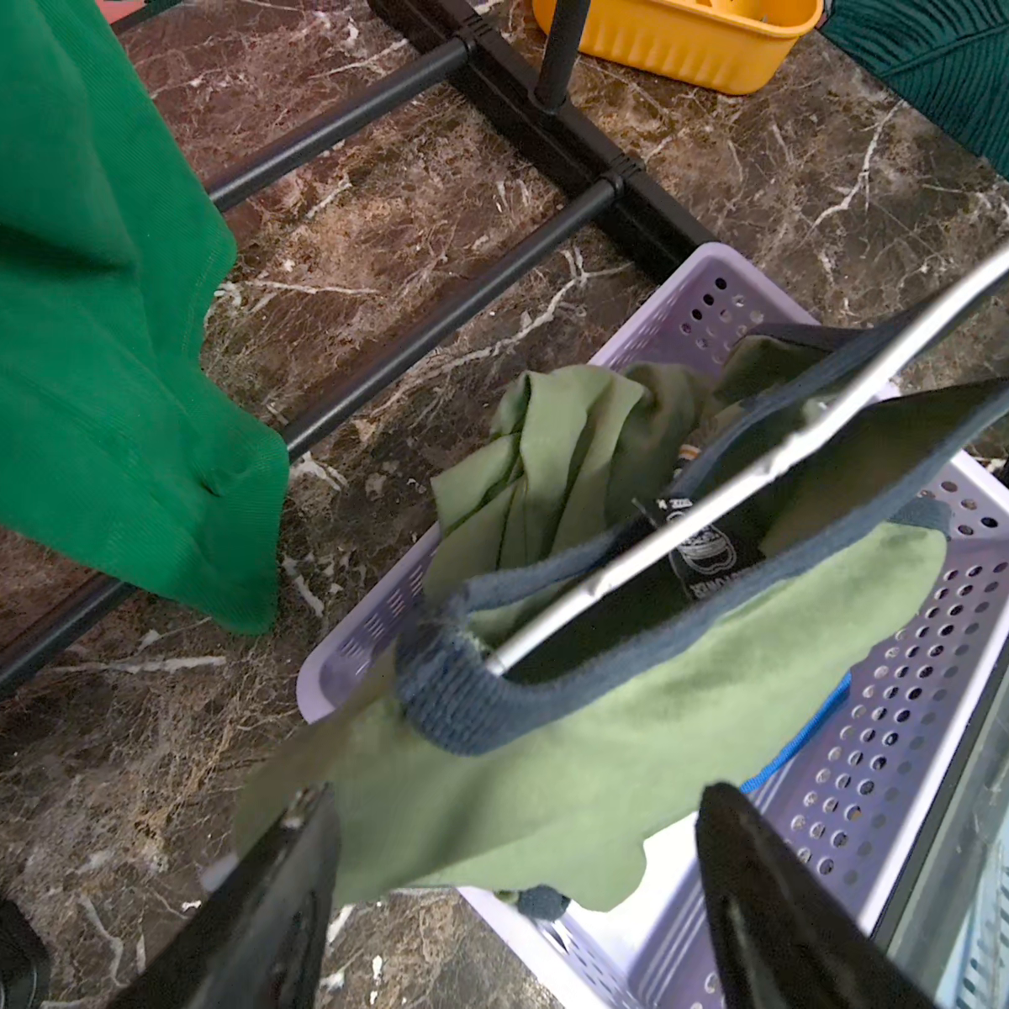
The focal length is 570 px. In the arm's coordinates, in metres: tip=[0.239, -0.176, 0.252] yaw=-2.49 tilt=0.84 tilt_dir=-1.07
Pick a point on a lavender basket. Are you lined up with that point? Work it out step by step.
Lavender basket: at (846, 800)
Going straight down, the gripper lands at: (443, 743)
Offset right in the image ≈ 0.209 m
Offset up in the image ≈ -0.027 m
Image right, in the arm's axes = (cos(yaw), sin(yaw)) = (cos(-2.49), sin(-2.49)) = (-0.795, -0.606)
Image up, in the arm's axes = (-sin(yaw), cos(yaw)) = (0.606, -0.795)
Move = offset right × image right + offset up × image up = 0.209 × (-0.795, -0.606) + (-0.027) × (0.606, -0.795) = (-0.183, -0.105) m
Target = tip + move = (0.239, -0.176) + (-0.183, -0.105) = (0.056, -0.281) m
Length of the move = √((-0.183)² + (-0.105)²) = 0.211 m
Lined up (within 0.02 m)? 0.211 ≥ 0.02, so no
